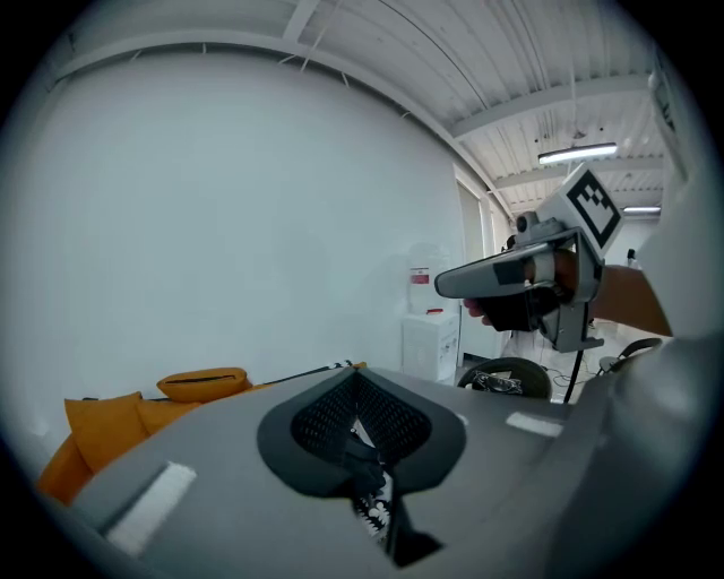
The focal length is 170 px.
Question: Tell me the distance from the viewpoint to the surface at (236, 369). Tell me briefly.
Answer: 1.8 feet.

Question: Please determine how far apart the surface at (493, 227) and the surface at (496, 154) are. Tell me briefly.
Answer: Roughly 5.9 feet in a straight line.

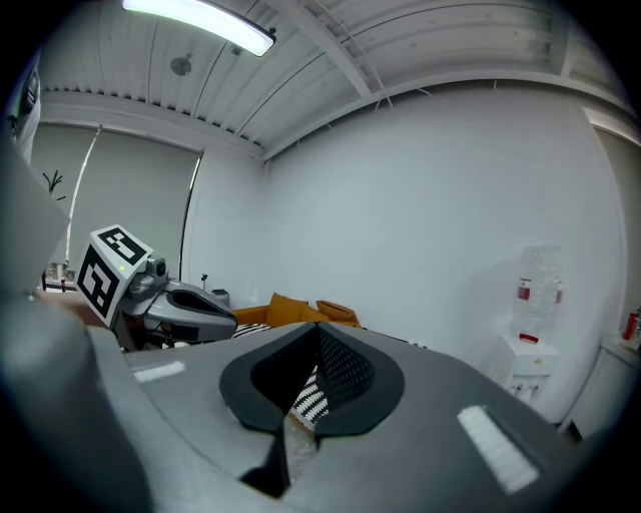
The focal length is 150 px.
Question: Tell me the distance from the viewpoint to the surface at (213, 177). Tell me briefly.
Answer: 6.1 feet.

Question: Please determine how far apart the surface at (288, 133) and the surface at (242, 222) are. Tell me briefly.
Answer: Roughly 5.0 feet in a straight line.

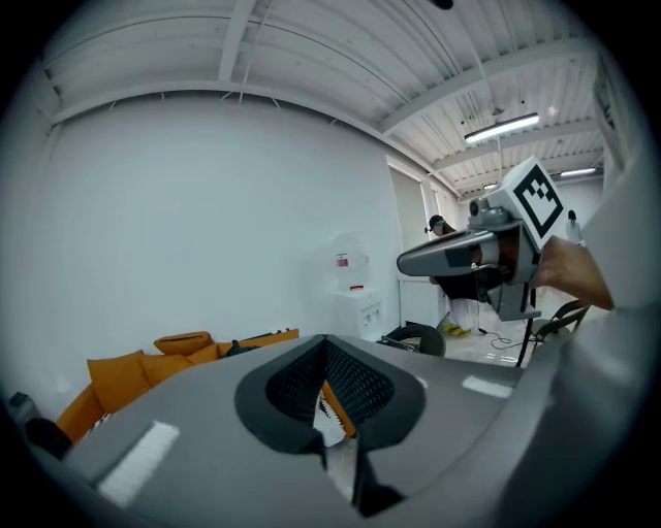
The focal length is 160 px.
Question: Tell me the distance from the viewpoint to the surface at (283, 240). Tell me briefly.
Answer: 4.0 feet.

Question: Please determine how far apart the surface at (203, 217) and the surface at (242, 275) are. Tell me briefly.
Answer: Roughly 1.6 feet in a straight line.

